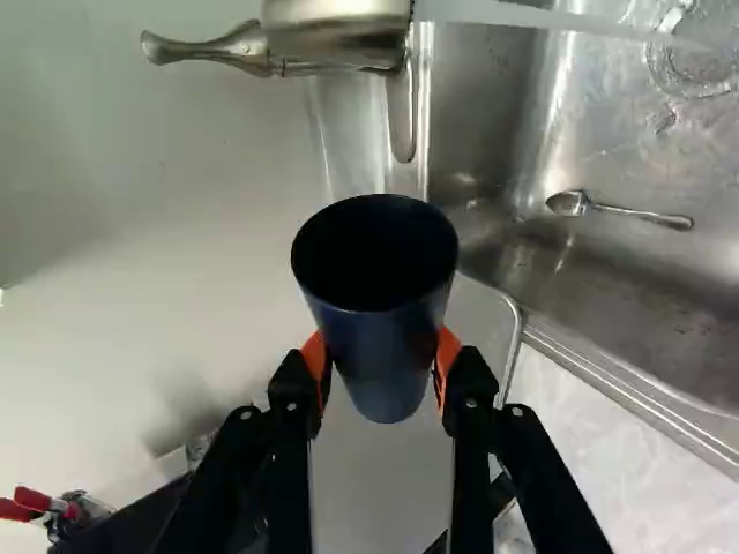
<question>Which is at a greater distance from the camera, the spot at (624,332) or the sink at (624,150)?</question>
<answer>sink at (624,150)</answer>
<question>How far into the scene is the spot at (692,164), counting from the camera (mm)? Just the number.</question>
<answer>311</answer>
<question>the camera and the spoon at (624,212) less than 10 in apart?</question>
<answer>Nope</answer>
